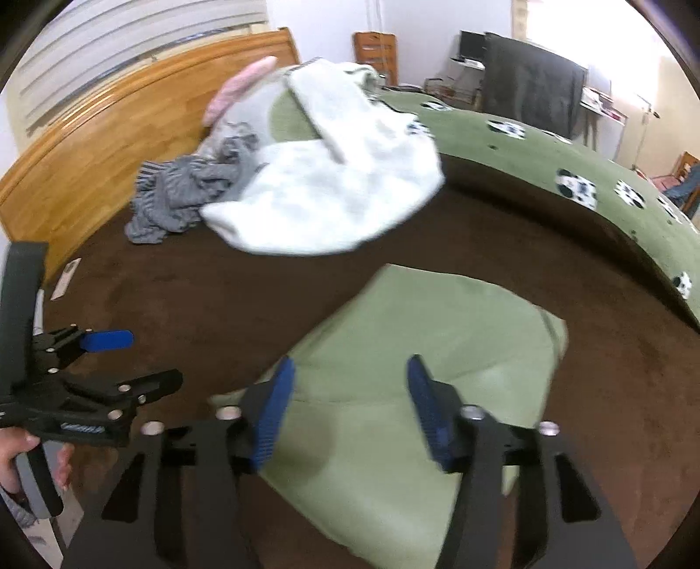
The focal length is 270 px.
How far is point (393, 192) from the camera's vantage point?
47.6cm

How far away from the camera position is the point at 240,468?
66 millimetres

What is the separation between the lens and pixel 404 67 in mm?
1516

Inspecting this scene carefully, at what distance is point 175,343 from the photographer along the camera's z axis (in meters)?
0.367

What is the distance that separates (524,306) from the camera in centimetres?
33.5

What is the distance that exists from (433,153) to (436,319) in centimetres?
34.8

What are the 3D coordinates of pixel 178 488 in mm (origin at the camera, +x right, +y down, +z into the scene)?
(-54, 63, 57)

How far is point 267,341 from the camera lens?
0.366 m

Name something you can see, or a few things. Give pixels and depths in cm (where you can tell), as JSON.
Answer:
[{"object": "wooden headboard", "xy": [87, 145]}, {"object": "brown bed cover", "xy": [196, 307], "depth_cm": 40.8}]

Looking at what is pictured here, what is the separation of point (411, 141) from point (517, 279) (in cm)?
34.2

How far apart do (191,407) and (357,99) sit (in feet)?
2.329

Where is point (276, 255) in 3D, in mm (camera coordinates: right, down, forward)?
(-127, -68, 467)

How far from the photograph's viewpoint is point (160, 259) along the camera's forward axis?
49.4 centimetres

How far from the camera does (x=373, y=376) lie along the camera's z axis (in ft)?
1.035

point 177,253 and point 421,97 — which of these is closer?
point 177,253

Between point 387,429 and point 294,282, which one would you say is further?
point 294,282

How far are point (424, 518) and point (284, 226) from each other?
0.508 metres

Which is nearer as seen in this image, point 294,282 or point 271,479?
point 271,479
